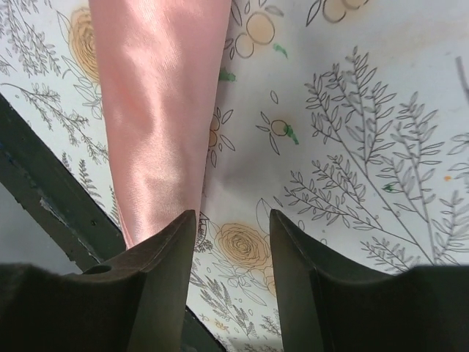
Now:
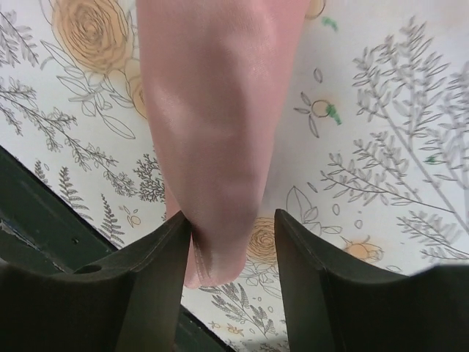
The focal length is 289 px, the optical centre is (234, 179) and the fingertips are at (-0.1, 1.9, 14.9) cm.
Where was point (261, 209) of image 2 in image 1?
[235, 215]
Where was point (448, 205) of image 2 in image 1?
[410, 236]
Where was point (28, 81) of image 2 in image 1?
[55, 87]
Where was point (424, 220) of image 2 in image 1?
[388, 248]
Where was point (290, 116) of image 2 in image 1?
[253, 132]
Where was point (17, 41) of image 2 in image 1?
[46, 55]
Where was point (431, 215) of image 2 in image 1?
[395, 244]
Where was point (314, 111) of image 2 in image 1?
[273, 130]
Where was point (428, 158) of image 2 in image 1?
[385, 185]
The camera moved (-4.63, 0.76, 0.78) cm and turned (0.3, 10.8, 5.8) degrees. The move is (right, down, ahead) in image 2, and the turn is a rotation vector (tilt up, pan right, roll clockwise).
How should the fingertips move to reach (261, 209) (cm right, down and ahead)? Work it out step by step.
Match in image 1: (235, 215)
Lens distortion: small
Without the rotation = (235, 215) rotated by (-0.3, -10.8, -5.8) degrees = (184, 220)
Shift in x = 184 - 261 = -77 px
Pixels from centre = 184 - 234 = -50 px
Depth = (focal length * move right - pixels from centre * move ahead) / shift = (289 * (-4.63) - (-50) * 0.78) / (-77) = (-1338.07 - (-39)) / (-77) = -1299.07 / (-77) = 16.9 cm
Right of the camera = (x - centre x) * depth / focal length = (261 - 234) * 16.9 / 289 = 1.6 cm
Down from the camera = (y - centre y) * depth / focal length = (209 - 179) * 16.9 / 289 = 1.8 cm
From the fingertips = (right, down, depth) - fingertips = (1.6, 1.8, 16.9) - (-0.1, 1.9, 14.9) = (1.7, -0.1, 2.0) cm
Is that point where the fingertips would close? maybe
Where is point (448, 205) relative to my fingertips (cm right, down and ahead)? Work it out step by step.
Match in image 1: (410, 236)
Lens distortion: small
Without the rotation = (410, 236) rotated by (-0.3, -10.8, -5.8) degrees = (347, 219)
Shift in x = 347 - 448 = -101 px
Pixels from centre = 347 - 234 = 113 px
Depth = (focal length * move right - pixels from centre * move ahead) / shift = (289 * (-4.63) - 113 * 0.78) / (-101) = (-1338.07 - 88.14) / (-101) = -1426.21 / (-101) = 14.1 cm
Right of the camera = (x - centre x) * depth / focal length = (448 - 234) * 14.1 / 289 = 10.4 cm
Down from the camera = (y - centre y) * depth / focal length = (205 - 179) * 14.1 / 289 = 1.3 cm
From the fingertips = (right, down, depth) - fingertips = (10.4, 1.3, 14.1) - (-0.1, 1.9, 14.9) = (10.5, -0.6, -0.8) cm
Is that point where the fingertips would close? no
